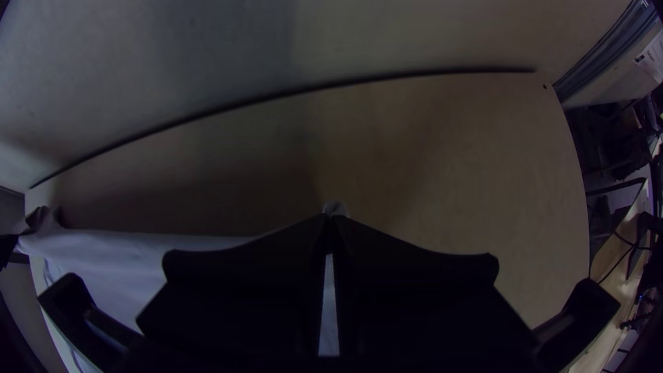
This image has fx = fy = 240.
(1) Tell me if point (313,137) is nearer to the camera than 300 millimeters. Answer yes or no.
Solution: Yes.
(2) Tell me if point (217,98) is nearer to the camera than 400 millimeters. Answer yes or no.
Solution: Yes.
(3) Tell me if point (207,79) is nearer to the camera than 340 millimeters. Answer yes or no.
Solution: Yes.
